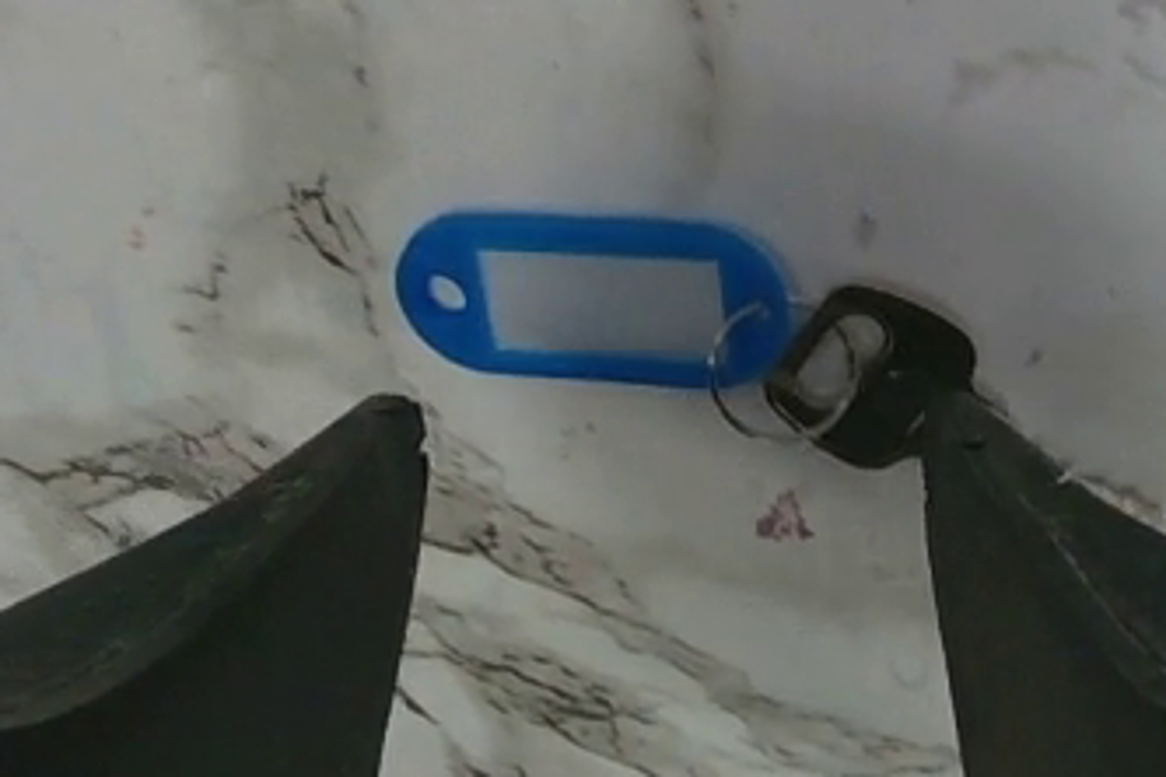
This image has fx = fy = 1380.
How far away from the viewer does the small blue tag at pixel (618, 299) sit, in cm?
16.7 centimeters.
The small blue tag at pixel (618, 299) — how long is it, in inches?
It comes to about 2.0 inches.
